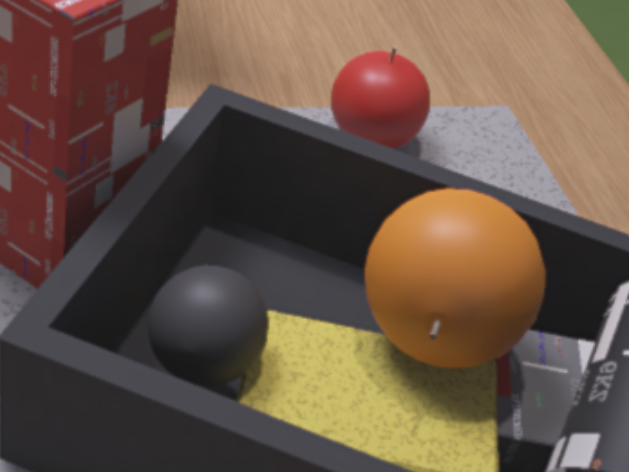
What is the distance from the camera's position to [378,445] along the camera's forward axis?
456mm

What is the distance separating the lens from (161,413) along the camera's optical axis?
40.7cm

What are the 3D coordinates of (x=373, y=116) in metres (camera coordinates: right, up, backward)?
(0.035, 0.070, -0.635)

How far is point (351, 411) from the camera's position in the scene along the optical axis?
46.7 cm

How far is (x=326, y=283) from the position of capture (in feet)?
1.872

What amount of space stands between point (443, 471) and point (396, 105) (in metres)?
0.252

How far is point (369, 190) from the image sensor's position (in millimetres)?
551

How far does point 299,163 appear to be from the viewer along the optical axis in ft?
1.822

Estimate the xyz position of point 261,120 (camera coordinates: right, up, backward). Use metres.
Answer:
(-0.027, 0.059, -0.547)

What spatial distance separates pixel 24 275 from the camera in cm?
53.5

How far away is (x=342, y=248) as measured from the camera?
580mm

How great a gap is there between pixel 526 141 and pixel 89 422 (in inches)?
15.25
